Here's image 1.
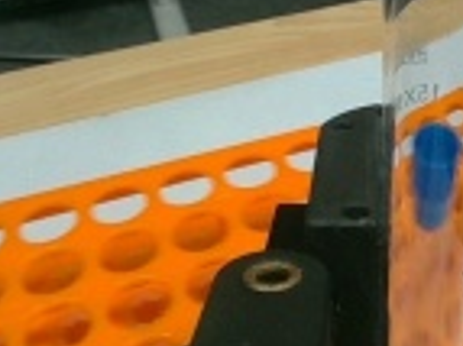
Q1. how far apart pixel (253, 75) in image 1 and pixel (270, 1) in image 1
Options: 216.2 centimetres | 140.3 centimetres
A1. 140.3 centimetres

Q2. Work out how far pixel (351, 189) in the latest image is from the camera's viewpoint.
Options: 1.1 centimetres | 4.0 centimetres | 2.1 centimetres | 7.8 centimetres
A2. 7.8 centimetres

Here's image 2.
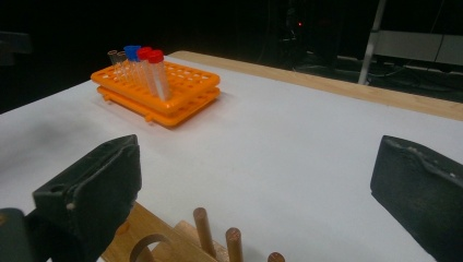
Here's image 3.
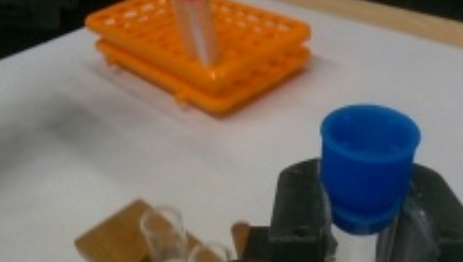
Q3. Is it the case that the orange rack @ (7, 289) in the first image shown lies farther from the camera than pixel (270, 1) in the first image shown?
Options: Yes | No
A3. No

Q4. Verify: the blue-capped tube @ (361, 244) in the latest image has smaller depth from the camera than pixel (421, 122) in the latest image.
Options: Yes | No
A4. Yes

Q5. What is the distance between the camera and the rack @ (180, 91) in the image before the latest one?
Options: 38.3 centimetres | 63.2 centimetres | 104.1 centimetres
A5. 38.3 centimetres

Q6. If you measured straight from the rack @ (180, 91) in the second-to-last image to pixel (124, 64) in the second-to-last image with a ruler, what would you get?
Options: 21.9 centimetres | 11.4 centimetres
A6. 11.4 centimetres

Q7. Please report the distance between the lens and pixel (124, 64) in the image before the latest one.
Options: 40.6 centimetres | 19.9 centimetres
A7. 40.6 centimetres

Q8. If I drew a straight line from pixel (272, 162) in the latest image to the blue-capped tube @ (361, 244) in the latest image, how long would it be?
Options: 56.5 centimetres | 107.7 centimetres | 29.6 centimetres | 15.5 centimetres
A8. 29.6 centimetres

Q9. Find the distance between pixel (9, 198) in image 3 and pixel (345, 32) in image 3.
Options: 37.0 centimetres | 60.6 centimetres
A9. 37.0 centimetres

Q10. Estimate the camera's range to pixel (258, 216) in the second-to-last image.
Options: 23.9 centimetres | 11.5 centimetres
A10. 23.9 centimetres

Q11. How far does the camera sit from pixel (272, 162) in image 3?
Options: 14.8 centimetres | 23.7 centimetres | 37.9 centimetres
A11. 37.9 centimetres

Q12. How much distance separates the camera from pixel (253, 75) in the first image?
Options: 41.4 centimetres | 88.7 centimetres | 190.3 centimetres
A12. 41.4 centimetres

